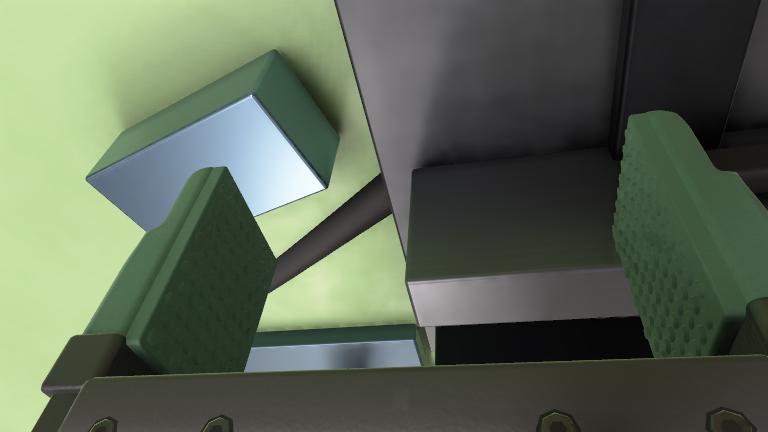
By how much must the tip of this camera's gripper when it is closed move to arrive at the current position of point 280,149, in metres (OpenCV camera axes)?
(-0.054, -0.024, 0.082)

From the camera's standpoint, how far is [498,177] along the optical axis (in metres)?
0.215

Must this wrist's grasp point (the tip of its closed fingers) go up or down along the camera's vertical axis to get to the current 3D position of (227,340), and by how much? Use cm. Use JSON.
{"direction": "down", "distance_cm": 3.4}

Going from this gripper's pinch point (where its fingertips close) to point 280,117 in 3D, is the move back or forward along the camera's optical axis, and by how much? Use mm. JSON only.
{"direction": "forward", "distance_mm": 77}

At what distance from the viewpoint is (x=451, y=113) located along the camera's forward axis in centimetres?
21.2

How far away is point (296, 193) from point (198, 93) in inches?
2.62

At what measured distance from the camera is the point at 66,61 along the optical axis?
0.237 meters

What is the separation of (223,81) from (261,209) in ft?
0.198

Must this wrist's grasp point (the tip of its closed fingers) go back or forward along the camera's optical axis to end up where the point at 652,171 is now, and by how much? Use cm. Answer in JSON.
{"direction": "back", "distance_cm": 3.4}

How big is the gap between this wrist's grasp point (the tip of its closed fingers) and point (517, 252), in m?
0.067

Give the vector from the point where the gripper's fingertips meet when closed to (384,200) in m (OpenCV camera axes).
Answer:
(-0.010, -0.004, 0.137)

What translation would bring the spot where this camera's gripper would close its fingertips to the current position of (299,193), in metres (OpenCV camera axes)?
(-0.049, -0.006, 0.099)

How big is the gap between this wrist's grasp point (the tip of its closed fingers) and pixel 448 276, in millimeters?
59

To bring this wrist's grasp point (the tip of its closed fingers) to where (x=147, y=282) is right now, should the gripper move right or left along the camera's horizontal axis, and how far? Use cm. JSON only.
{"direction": "left", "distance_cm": 5.7}

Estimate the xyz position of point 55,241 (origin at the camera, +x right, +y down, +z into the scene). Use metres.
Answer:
(-0.216, 0.017, 0.331)

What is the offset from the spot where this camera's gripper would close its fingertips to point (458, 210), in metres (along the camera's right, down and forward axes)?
(0.020, 0.002, 0.075)

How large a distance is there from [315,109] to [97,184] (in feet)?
0.354

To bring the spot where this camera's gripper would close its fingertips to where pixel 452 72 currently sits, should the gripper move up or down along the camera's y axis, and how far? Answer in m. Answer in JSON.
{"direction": "up", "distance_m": 0.053}

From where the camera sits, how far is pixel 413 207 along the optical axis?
0.213 m

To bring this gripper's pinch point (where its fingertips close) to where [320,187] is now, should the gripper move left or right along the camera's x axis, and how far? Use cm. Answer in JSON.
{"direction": "left", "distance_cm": 3.9}
